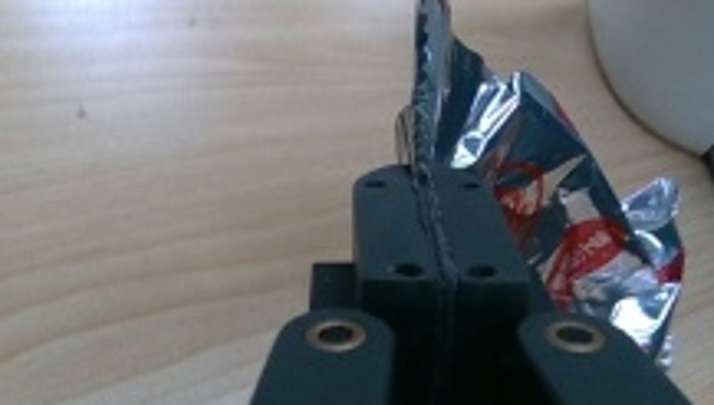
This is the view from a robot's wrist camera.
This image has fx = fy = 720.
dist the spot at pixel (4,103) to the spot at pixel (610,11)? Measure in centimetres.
28.2 cm
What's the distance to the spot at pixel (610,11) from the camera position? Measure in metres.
0.364 m
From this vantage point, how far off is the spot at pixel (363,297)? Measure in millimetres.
86 mm
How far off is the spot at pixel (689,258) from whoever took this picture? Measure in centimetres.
28.2 cm
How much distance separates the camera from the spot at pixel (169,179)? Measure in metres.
0.248 m
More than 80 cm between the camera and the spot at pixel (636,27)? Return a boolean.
false
